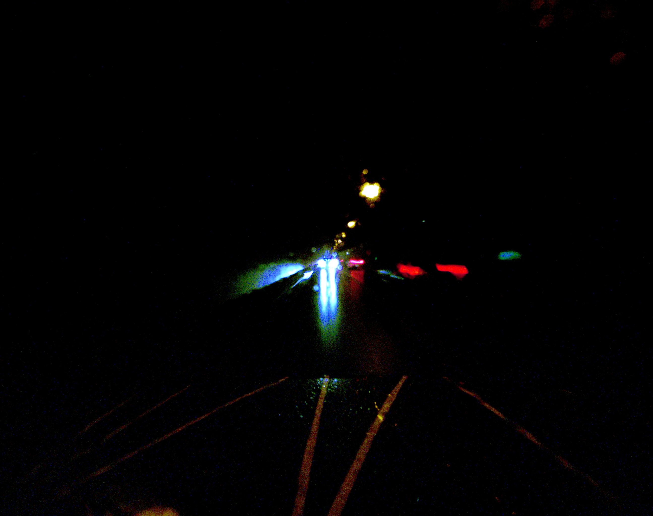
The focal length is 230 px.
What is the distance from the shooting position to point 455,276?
6.21m

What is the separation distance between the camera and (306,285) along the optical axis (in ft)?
47.5

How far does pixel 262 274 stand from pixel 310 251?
99.9ft

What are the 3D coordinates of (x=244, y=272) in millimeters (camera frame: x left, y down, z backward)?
(3363, 470, -9284)

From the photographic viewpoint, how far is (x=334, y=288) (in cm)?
1208

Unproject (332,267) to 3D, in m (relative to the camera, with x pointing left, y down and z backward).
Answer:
(-0.85, 1.14, -37.66)

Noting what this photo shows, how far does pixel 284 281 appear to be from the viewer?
51.7 feet

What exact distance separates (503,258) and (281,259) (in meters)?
12.6

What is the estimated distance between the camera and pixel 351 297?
380 inches

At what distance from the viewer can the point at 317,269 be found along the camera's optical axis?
1309 inches

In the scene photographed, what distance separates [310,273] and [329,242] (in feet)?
91.3

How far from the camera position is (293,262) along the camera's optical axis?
21977mm

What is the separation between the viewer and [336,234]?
3468 centimetres

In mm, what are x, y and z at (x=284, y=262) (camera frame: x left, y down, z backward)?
(3310, 135, -17660)

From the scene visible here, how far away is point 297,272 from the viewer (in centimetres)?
2285
